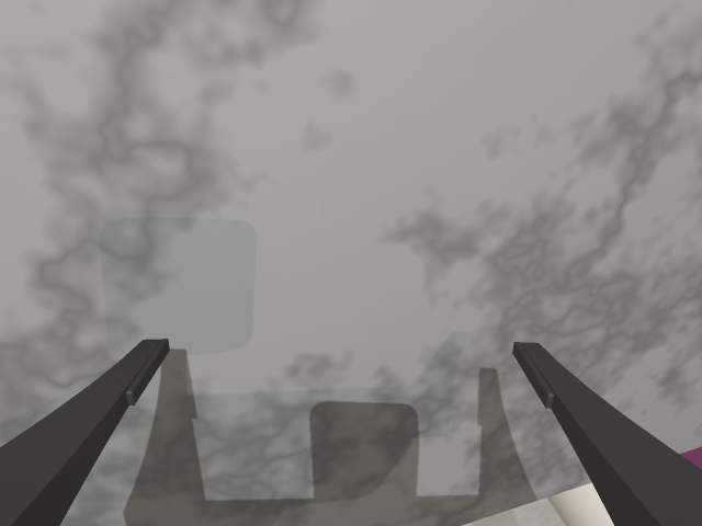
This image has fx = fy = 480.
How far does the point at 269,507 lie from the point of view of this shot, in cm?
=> 20.4 cm
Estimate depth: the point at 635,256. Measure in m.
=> 0.190 m
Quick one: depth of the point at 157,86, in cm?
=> 12.4 cm
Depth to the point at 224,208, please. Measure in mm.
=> 142 mm
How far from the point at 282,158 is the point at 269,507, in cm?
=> 15.0 cm
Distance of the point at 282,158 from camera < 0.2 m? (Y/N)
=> Y
